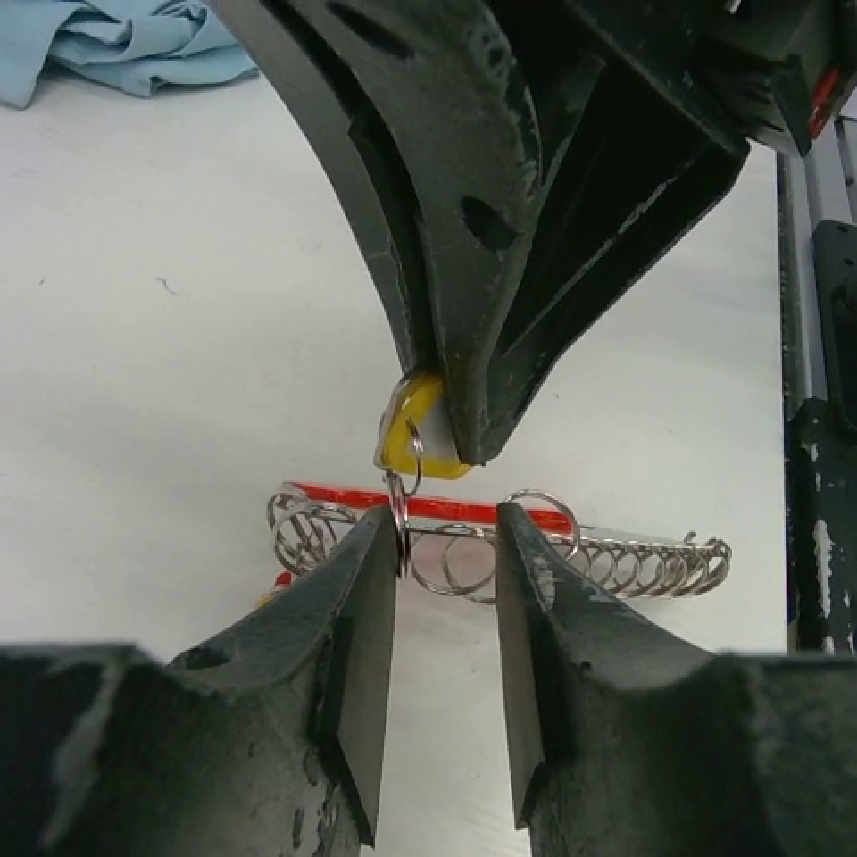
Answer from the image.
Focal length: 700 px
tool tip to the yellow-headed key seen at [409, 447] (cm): 2
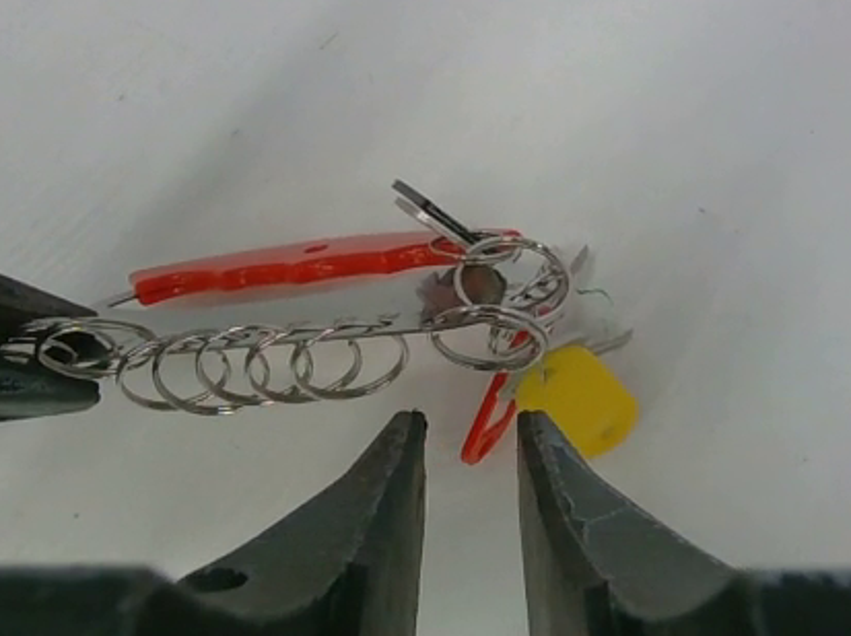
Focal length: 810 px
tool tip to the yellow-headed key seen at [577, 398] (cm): 5
